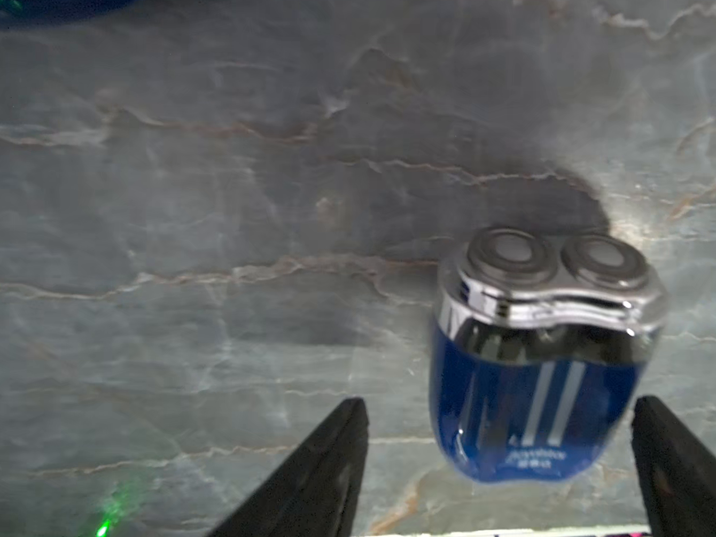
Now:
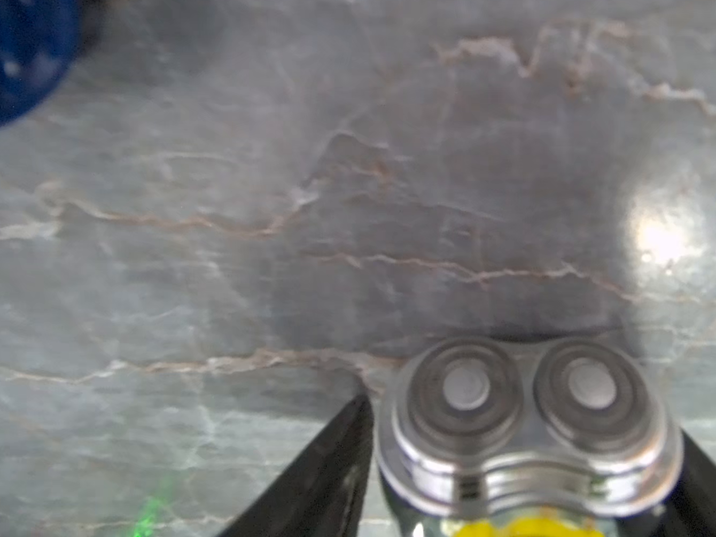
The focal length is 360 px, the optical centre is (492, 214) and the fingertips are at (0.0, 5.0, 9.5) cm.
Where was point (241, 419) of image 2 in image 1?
[258, 333]
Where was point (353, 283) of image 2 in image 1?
[372, 188]
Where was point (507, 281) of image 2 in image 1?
[501, 183]
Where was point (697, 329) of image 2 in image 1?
[650, 226]
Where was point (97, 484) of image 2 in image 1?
[103, 418]
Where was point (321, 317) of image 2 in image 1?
[342, 222]
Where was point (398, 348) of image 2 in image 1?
[407, 251]
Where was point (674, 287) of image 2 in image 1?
[631, 188]
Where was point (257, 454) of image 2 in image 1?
[269, 371]
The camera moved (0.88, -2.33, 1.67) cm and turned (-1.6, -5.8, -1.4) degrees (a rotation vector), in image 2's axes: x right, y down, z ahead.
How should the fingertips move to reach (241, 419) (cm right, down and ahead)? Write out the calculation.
Same point in image 1: (258, 333)
Lens distortion: small
Corrected for the turn = (258, 333) rotated by (1.6, 5.8, 1.4) degrees = (306, 311)
Parallax in y = 311 - 419 = -108 px
Pixels from centre = 311 - 214 = 97 px
Depth = (focal length * move down - pixels from centre * move ahead) / parallax = (360 * (-2.33) - 97 * 1.67) / (-108) = (-838.8 - 161.99) / (-108) = -1000.79 / (-108) = 9.3 cm
Right of the camera: about -6.5 cm
Down from the camera: about 4.9 cm
From the fingertips = (right, down, depth) - fingertips = (-6.5, 4.9, 9.3) - (0.0, 5.0, 9.5) = (-6.5, -0.1, -0.2) cm
Would the fingertips close on that exact spot? no
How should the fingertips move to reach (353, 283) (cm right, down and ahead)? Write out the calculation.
Same point in image 1: (372, 188)
Lens distortion: small
Corrected for the turn = (372, 188) rotated by (1.6, 5.8, 1.4) degrees = (412, 176)
Parallax in y = 176 - 283 = -107 px
Pixels from centre = 176 - 214 = -38 px
Depth = (focal length * move down - pixels from centre * move ahead) / parallax = (360 * (-2.33) - (-38) * 1.67) / (-107) = (-838.8 - (-63.46)) / (-107) = -775.34 / (-107) = 7.2 cm
Right of the camera = (x - centre x) * depth / focal length = (353 - 492) * 7.2 / 360 = -2.8 cm
Down from the camera = (y - centre y) * depth / focal length = (283 - 214) * 7.2 / 360 = 1.4 cm
From the fingertips = (right, down, depth) - fingertips = (-2.8, 1.4, 7.2) - (0.0, 5.0, 9.5) = (-2.8, -3.6, -2.3) cm
Would the fingertips close on that exact spot? no
